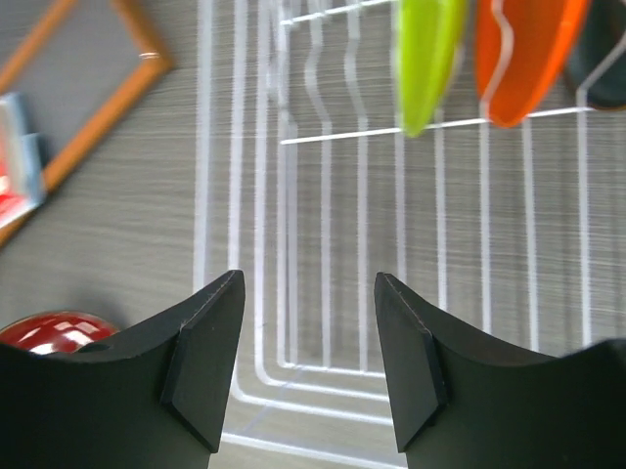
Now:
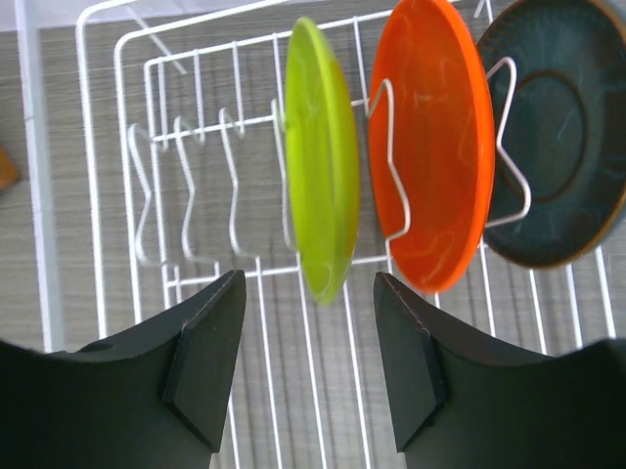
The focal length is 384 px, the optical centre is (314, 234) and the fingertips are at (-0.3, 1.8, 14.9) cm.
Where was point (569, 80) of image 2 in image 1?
out of view
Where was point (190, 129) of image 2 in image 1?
[320, 11]
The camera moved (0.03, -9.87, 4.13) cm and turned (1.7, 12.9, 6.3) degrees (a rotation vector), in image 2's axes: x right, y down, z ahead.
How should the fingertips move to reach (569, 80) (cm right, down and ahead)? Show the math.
Match in image 1: out of view, so can't triangulate
Estimated depth ≈ 18.0 cm
Right of the camera ≈ 12.1 cm
Down from the camera ≈ -7.3 cm
Offset = (right, down, depth) − fingertips = (12.1, -7.3, 18.0) − (-0.3, 1.8, 14.9) = (12.4, -9.1, 3.1) cm
If I closed now, would that point be between the fingertips? no
